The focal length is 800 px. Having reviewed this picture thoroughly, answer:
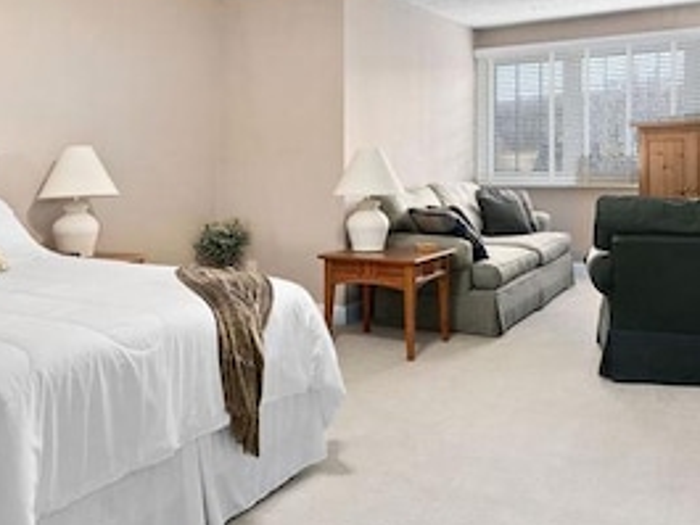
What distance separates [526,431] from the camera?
355cm

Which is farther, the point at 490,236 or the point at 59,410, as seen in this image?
the point at 490,236

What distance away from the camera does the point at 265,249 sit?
5881 mm

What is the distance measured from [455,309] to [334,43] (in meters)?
2.00

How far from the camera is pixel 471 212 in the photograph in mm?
6830

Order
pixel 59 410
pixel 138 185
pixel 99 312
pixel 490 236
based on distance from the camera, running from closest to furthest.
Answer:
pixel 59 410 → pixel 99 312 → pixel 138 185 → pixel 490 236

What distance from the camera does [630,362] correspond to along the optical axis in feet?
14.0

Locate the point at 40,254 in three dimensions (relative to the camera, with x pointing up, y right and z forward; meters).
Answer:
(0.04, -1.46, 3.67)

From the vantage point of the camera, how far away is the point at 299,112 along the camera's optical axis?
563cm

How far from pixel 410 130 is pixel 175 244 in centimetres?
225

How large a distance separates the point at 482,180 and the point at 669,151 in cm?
226

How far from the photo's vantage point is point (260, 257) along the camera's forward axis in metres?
5.92

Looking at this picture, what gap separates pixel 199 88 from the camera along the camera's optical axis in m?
5.74

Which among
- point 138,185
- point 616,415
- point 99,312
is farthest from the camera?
point 138,185

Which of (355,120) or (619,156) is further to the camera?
(619,156)

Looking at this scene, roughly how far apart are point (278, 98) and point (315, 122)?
14.3 inches

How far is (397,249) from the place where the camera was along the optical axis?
17.4 feet

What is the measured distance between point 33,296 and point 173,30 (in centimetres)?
330

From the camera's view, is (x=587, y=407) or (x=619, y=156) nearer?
(x=587, y=407)

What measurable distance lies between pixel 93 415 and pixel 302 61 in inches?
157

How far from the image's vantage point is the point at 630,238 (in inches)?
162

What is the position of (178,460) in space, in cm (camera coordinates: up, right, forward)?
(-58, -52, 241)

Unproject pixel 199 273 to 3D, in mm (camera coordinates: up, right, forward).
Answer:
(-34, -568, 2960)
